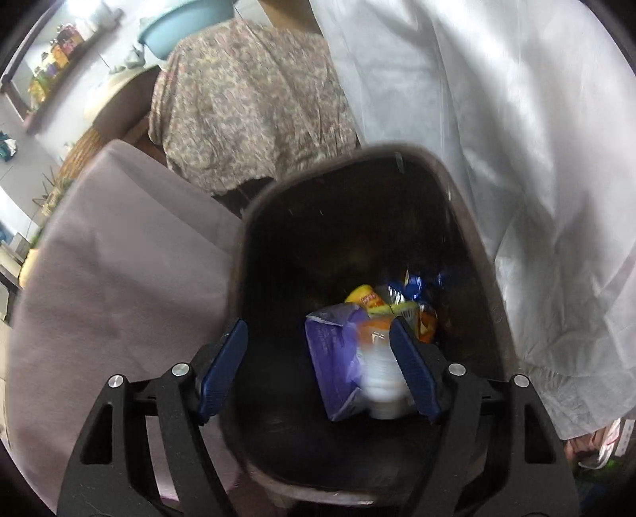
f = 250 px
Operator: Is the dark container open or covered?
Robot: It is open at the top.
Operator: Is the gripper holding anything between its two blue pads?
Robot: No, nothing is gripped.
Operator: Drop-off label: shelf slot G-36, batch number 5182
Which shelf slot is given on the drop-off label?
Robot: Slot G-36
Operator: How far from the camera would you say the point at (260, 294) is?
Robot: 0.231 metres
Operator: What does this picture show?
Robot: A two-fingered gripper with blue pads is over a dark open bin holding a few colourful wrappers and a white item, with pale fabric or sheeting on both sides.
